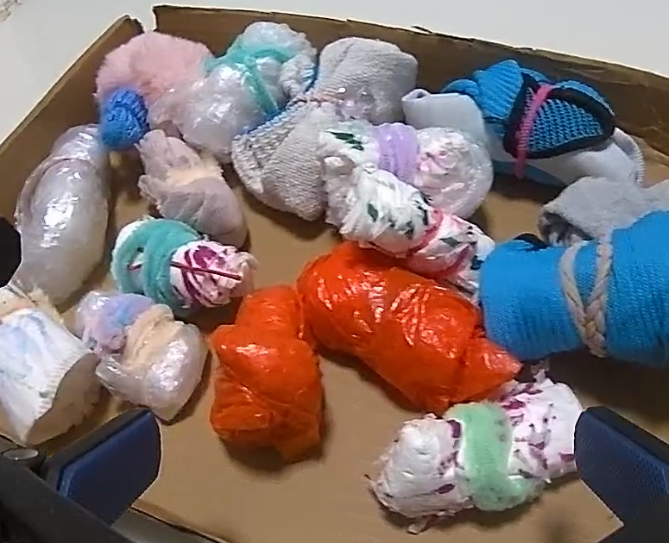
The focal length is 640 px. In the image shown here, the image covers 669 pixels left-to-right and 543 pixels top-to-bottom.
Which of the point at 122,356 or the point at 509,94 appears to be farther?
the point at 509,94

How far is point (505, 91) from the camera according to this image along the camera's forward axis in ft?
0.81

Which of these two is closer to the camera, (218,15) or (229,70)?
(229,70)

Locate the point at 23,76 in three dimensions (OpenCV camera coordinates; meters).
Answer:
(-0.220, -0.136, 0.399)

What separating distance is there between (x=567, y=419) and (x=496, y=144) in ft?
0.38

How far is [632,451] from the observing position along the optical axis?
0.326 ft

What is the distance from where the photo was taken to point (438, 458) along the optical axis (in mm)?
172

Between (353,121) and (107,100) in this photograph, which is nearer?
(353,121)

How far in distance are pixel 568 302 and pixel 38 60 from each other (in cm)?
39.6

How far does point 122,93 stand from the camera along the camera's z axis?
0.28 meters

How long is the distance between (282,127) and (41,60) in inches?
10.04

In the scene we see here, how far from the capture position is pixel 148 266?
0.762 feet

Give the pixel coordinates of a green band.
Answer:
[475, 459]

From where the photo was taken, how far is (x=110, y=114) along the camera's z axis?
0.28 m

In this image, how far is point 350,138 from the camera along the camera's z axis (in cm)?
23.1

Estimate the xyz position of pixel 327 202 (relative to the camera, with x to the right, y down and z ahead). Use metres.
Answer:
(-0.003, -0.027, 0.256)

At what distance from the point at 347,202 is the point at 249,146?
7.1 cm

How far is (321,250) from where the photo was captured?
0.26 metres
